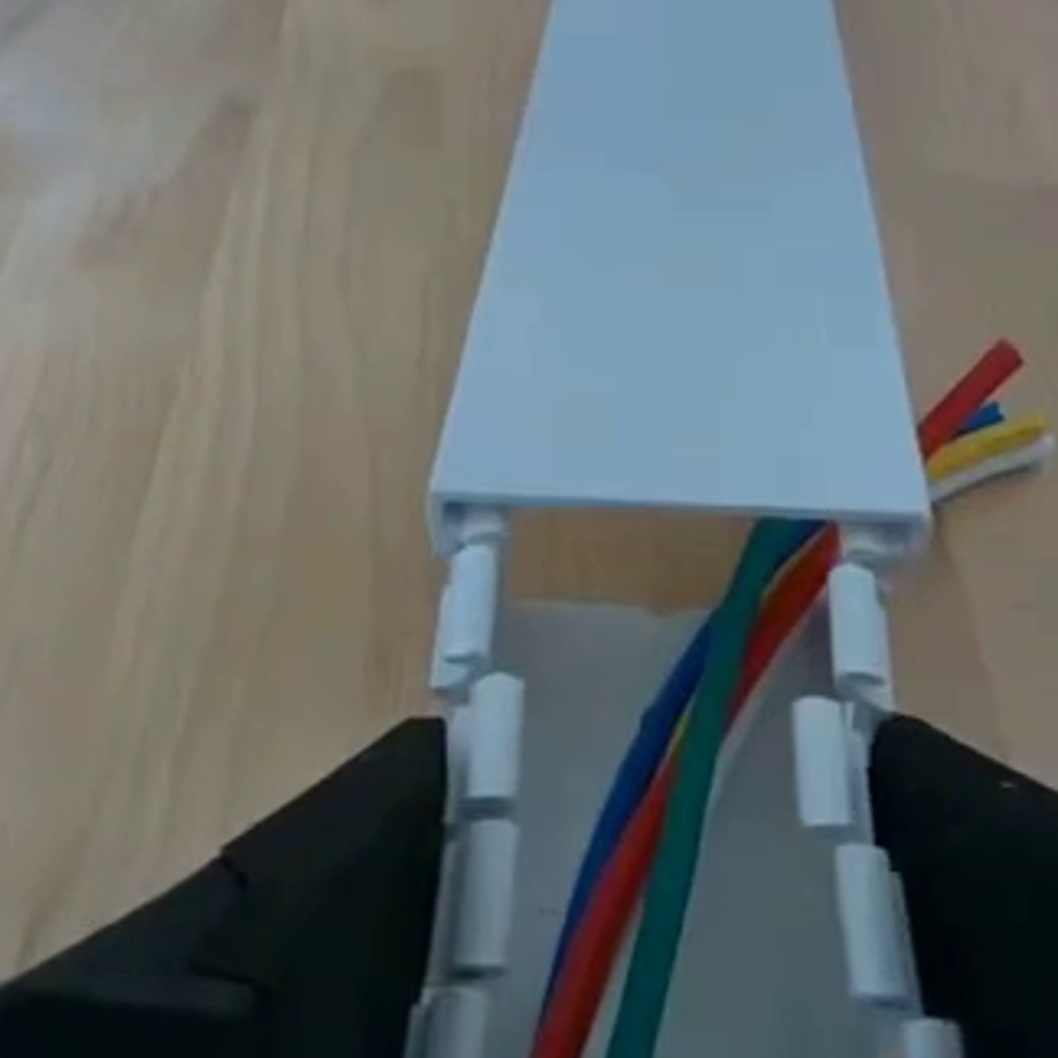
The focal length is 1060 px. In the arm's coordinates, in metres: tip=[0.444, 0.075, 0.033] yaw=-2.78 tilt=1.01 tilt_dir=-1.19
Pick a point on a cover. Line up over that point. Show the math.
Cover: at (680, 243)
Going straight down, the gripper lands at: (666, 814)
Offset right in the picture ~ 0.005 m
Offset up in the picture ~ 0.063 m
Picture right, in the arm's axes = (cos(yaw), sin(yaw)) = (cos(-2.78), sin(-2.78)) = (-0.935, -0.354)
Picture up, in the arm's axes = (-sin(yaw), cos(yaw)) = (0.354, -0.935)
Move = offset right * picture right + offset up * picture up = 0.005 * (-0.935, -0.354) + 0.063 * (0.354, -0.935) = (0.018, -0.061) m
New position = tip + move = (0.444, 0.075) + (0.018, -0.061) = (0.462, 0.014) m
Distance to move = sqrt(0.018**2 + (-0.061)**2) = 0.064 m
Already lined up (within 0.02 m)? 0.064 >= 0.02, so no
